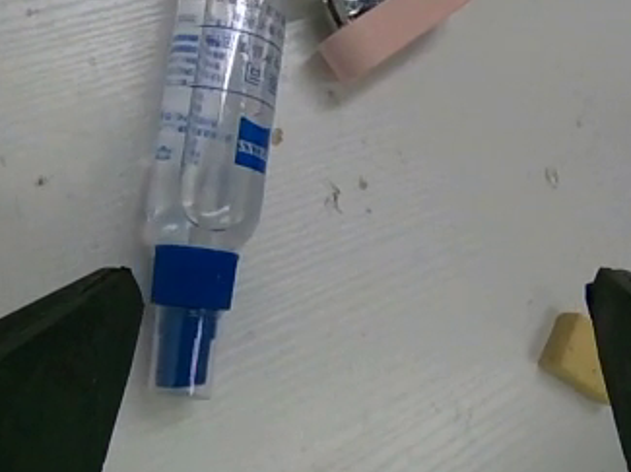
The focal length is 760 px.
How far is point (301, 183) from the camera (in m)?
0.24
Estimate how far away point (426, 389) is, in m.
0.25
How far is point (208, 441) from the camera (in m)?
0.22
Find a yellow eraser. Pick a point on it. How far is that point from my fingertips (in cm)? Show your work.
Where the fingertips would meet: at (363, 284), depth ≈ 14.9 cm
Yellow eraser: at (571, 360), depth ≈ 27.0 cm
Forward = object depth − fingertip depth = 27.0 − 14.9 = 12.1 cm
Right of the fingertips ≈ 6.9 cm
Down from the fingertips ≈ 4.0 cm
Straight-line distance = √(forward² + right² + down²) = √(12.1² + 6.9² + 4.0²) = 14.5 cm
